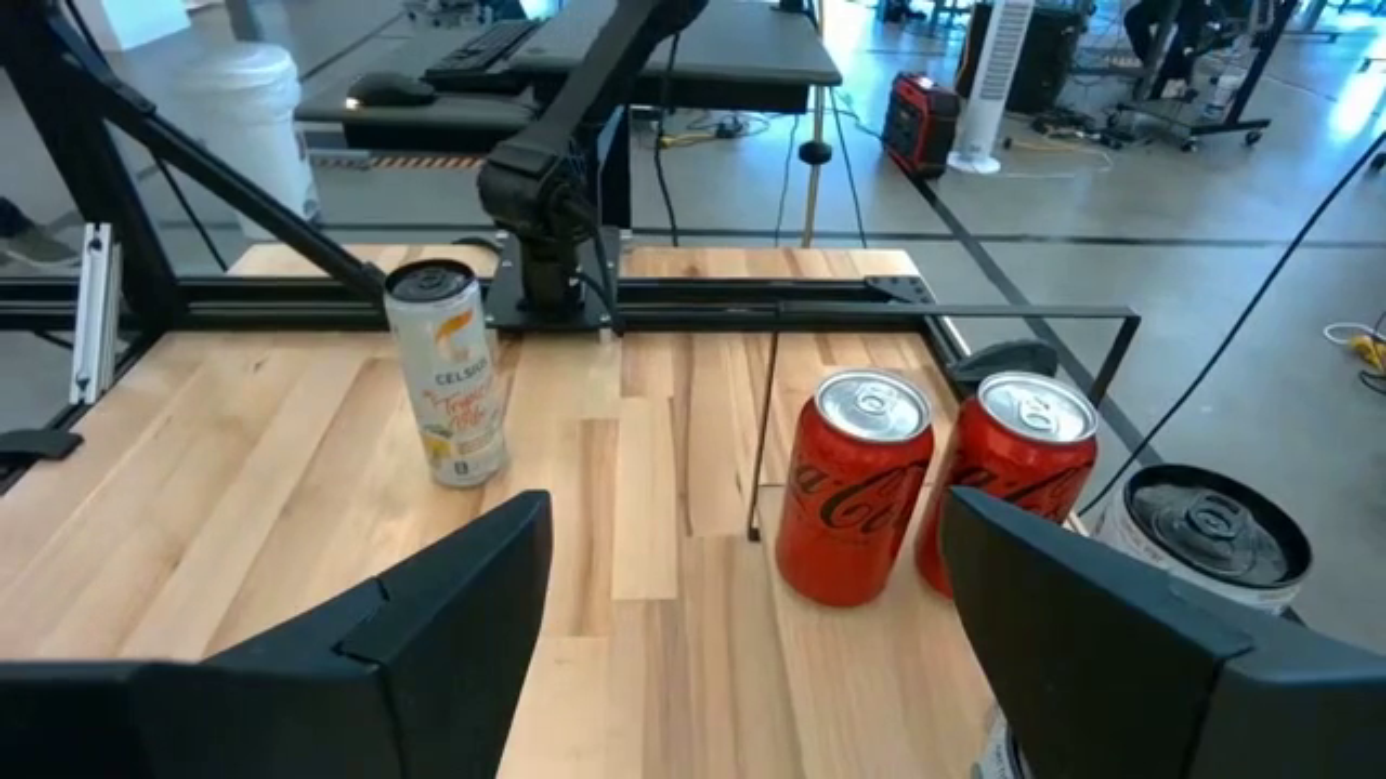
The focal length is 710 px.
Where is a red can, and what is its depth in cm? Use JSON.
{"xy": [863, 436], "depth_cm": 31.2}
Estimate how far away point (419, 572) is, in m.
0.076
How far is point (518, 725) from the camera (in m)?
0.371
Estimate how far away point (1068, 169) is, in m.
3.466
